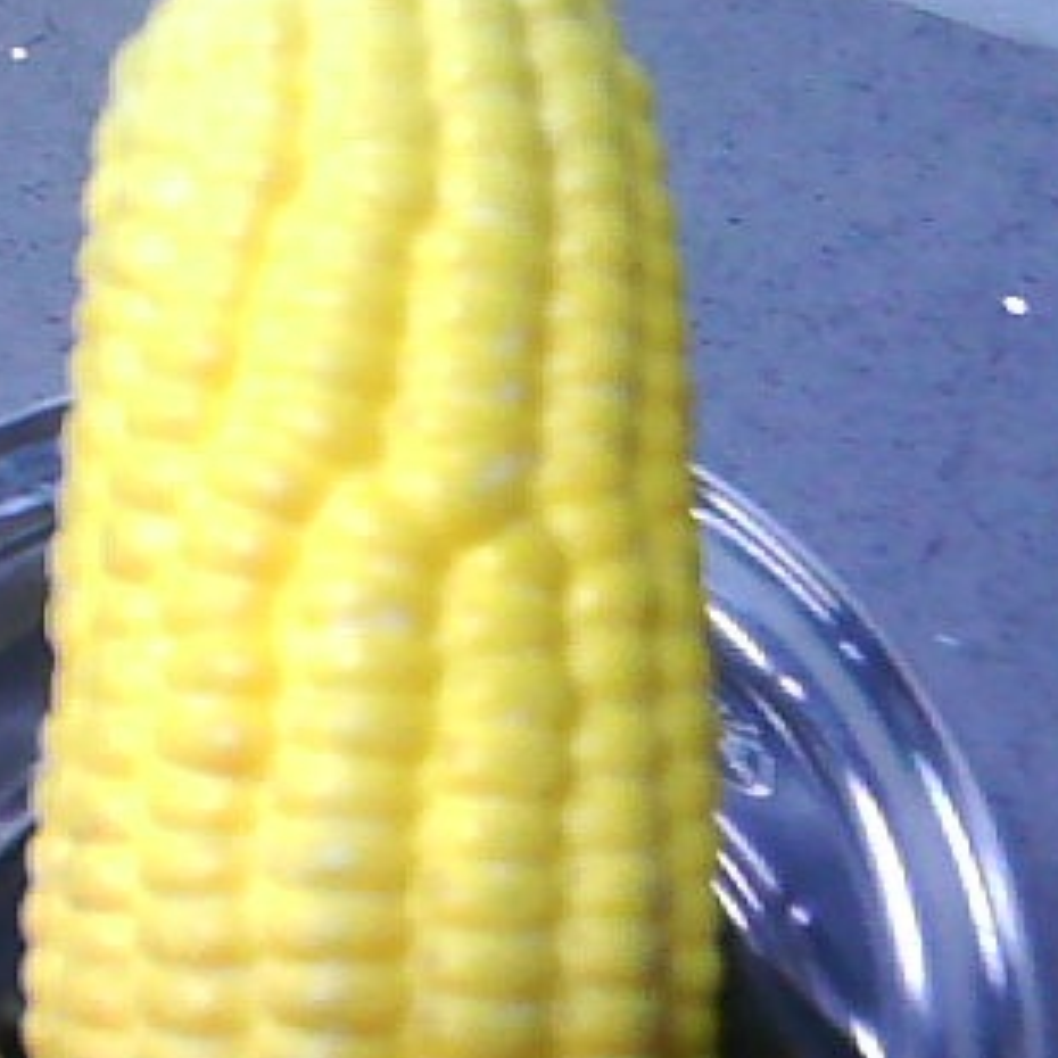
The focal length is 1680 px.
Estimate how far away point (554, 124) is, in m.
0.101
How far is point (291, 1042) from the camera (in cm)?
8.5
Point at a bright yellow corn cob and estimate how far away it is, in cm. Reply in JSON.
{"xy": [366, 912], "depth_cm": 8.6}
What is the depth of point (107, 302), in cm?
10.1
